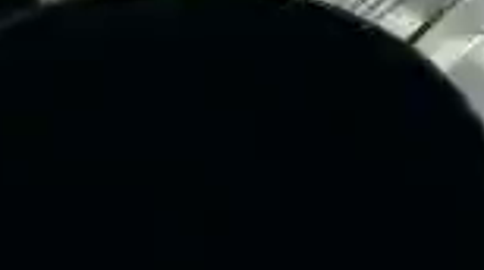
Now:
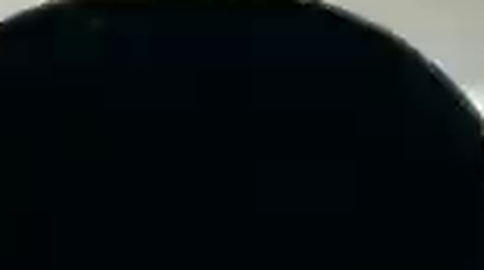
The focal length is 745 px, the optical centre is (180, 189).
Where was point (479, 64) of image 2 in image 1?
out of view
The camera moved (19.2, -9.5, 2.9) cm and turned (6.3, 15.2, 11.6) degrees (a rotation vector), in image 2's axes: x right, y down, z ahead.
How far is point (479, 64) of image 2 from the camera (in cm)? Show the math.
Match in image 1: out of view, so can't triangulate
Estimated depth ≈ 38.9 cm
